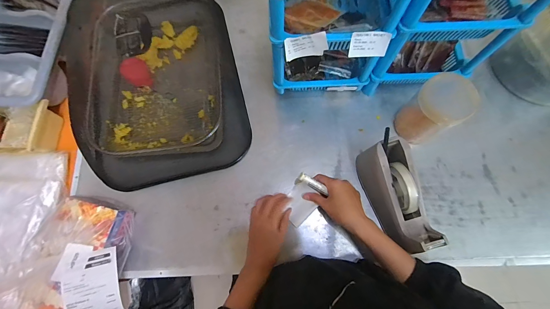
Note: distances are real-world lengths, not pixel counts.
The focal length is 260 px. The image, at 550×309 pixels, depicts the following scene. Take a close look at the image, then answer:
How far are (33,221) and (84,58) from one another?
0.337 metres

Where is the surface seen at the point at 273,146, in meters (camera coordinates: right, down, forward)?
(-0.004, -0.018, 0.568)

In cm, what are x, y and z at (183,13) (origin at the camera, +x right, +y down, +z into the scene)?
(-22.0, -33.7, 62.8)

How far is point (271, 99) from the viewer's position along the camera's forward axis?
594 mm

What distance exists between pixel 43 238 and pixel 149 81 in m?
0.375

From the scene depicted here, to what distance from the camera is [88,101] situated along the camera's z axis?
1.764 feet

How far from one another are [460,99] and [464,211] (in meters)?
0.220

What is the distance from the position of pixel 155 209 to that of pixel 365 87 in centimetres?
51.7

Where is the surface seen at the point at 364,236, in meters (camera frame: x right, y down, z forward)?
(0.148, 0.135, 0.436)

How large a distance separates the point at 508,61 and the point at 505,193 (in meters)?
0.273

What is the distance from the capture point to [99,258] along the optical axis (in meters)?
0.457

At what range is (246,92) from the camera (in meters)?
0.598

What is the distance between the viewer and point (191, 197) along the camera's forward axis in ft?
1.782

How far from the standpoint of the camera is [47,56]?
1.832ft

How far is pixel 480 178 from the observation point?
52.3 cm

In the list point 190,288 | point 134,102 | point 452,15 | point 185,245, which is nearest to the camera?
point 452,15

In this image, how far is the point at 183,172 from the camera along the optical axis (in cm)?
55.5

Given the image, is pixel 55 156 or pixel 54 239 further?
pixel 55 156

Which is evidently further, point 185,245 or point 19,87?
point 19,87

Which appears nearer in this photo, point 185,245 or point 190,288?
point 185,245

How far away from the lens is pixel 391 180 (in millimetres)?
449

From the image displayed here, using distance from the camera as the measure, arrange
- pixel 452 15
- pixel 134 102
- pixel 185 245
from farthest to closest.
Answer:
pixel 134 102, pixel 185 245, pixel 452 15

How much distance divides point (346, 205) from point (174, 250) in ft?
1.122
